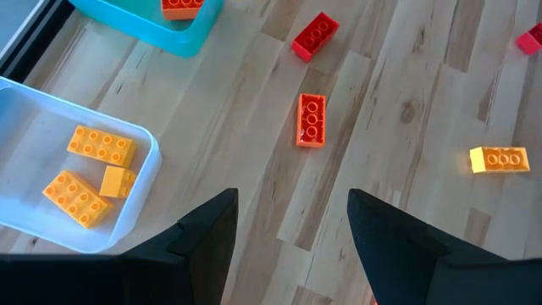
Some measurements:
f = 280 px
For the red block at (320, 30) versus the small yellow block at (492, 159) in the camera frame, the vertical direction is up.
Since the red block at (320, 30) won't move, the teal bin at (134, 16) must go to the right in the image to meet it.
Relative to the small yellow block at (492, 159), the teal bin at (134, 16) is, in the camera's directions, 44.4 centimetres left, 16.1 centimetres up and 5.4 centimetres back.
